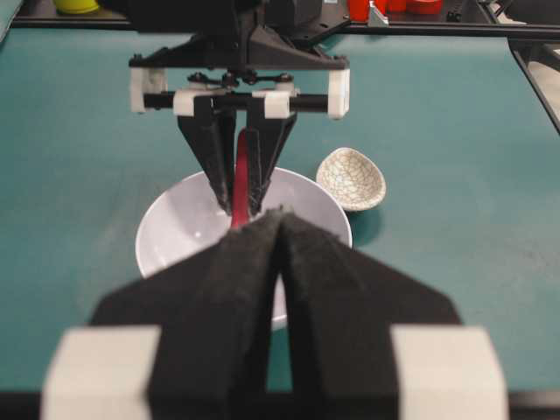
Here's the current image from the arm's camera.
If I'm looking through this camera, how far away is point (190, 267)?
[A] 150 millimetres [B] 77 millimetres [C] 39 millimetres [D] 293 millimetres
[B]
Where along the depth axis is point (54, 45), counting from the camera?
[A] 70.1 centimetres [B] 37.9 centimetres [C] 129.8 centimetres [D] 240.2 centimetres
[A]
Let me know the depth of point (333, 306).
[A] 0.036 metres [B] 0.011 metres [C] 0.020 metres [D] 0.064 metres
[D]
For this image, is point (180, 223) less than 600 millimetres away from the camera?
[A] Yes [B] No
[A]
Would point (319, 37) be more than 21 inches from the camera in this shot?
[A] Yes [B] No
[A]
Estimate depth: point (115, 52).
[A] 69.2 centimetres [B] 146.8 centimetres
[A]
